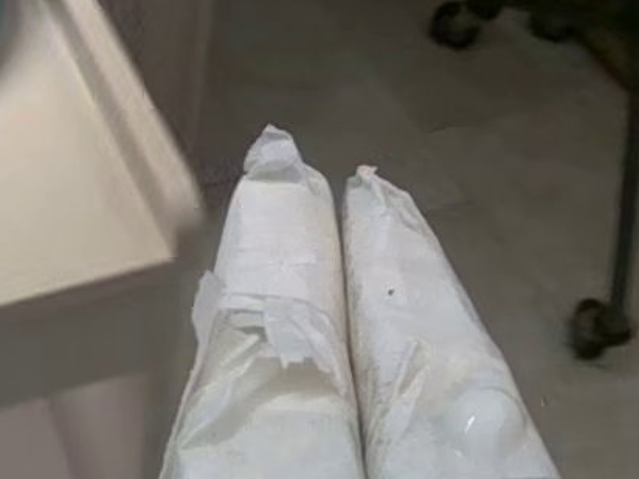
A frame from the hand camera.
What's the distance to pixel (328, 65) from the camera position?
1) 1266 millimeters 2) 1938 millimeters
2)
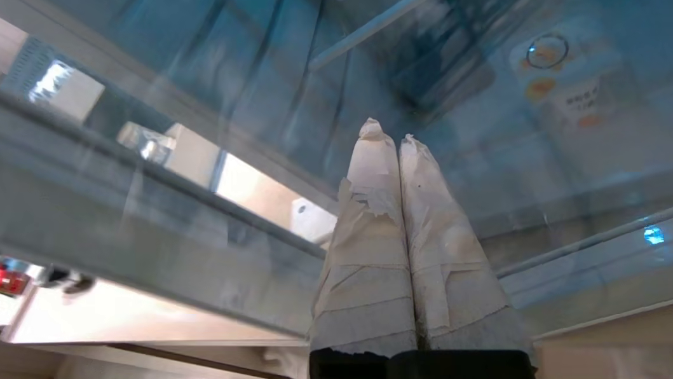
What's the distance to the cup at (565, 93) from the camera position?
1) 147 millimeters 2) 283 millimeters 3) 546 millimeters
2)
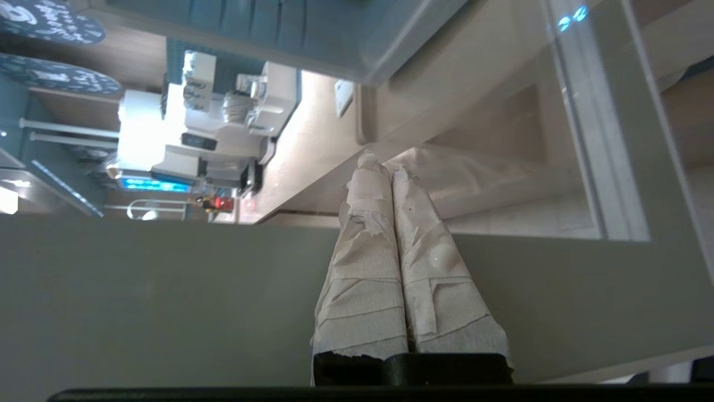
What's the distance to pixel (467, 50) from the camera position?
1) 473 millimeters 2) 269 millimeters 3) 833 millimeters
1)
